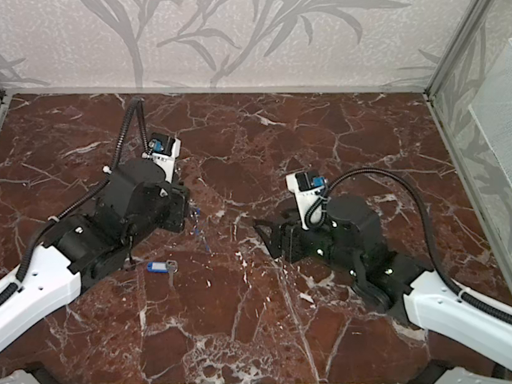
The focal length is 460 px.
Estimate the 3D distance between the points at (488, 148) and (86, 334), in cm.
83.2
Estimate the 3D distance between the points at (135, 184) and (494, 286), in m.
0.78
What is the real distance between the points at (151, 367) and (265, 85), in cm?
76.7
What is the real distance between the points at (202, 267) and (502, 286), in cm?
59.1
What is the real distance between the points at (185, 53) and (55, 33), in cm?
33.1
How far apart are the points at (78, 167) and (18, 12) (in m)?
0.39
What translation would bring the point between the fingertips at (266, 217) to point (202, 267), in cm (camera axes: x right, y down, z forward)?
-11.5, 11.9, 9.4
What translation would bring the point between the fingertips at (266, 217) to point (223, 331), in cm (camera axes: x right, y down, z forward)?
-7.7, 21.4, 1.4
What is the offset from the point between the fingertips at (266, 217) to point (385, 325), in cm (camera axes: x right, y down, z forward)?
22.5, 20.5, 2.2
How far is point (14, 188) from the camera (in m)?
1.05
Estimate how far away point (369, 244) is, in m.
0.63
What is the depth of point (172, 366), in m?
0.81
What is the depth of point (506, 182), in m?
0.82
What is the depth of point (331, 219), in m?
0.65
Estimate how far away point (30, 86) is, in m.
1.28
